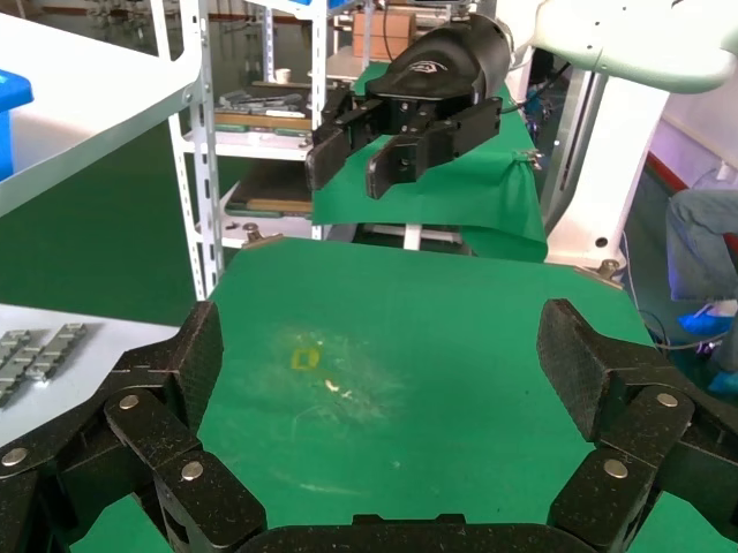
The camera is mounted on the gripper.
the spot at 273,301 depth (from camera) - 67.6 cm.
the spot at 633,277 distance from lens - 239.8 cm.
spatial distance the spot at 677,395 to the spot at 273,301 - 59.9 cm.
